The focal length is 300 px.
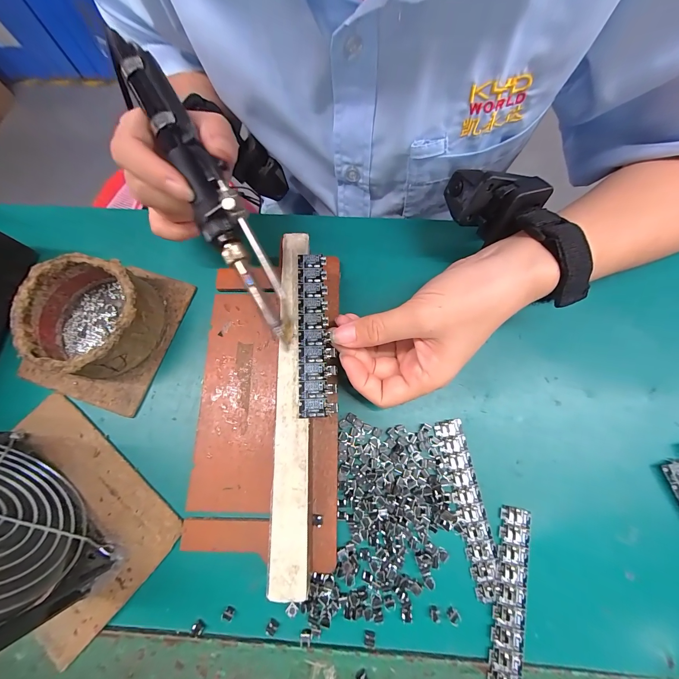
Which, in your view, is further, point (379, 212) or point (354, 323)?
point (379, 212)

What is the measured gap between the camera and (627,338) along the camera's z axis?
0.226 meters

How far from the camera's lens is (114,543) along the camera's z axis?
194 millimetres

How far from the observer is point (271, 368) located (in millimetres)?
220

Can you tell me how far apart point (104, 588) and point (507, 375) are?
0.304 meters

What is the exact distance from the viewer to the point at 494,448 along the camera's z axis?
209 millimetres

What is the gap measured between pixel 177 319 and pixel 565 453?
302 millimetres

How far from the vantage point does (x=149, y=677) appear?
17.6cm

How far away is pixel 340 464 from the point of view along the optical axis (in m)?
0.204

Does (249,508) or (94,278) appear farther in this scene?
(94,278)

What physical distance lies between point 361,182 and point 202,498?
0.882ft

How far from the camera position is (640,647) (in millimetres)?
176

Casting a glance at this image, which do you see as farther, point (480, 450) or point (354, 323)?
point (480, 450)

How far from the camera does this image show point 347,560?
0.618ft

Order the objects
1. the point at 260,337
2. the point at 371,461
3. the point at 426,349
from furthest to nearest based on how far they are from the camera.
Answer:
1. the point at 260,337
2. the point at 371,461
3. the point at 426,349

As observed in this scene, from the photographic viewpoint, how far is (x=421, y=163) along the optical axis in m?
0.223

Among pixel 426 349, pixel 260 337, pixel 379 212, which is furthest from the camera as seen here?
pixel 379 212

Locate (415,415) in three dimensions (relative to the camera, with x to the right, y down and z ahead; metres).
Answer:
(0.055, 0.055, 0.217)

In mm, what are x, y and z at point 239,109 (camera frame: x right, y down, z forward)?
(-76, -175, 226)

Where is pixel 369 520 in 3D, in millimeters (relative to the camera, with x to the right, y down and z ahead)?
(20, 118, 194)

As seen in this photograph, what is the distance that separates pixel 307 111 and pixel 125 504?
1.003ft

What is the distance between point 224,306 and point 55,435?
0.490 ft

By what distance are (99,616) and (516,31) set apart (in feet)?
1.365
